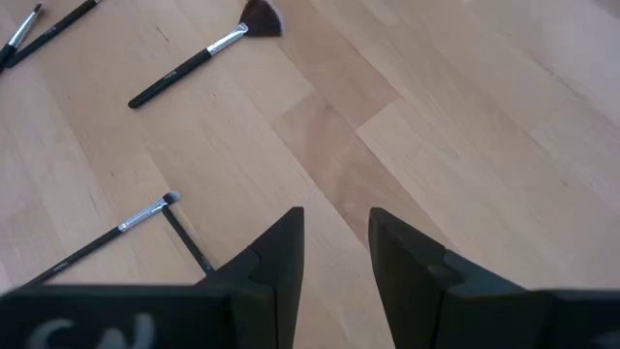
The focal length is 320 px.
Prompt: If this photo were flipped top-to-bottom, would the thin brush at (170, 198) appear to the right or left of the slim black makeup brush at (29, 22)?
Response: right

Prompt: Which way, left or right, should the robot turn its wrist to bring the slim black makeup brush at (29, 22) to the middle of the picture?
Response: left

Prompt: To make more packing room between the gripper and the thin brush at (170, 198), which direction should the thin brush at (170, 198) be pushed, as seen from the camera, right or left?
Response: left

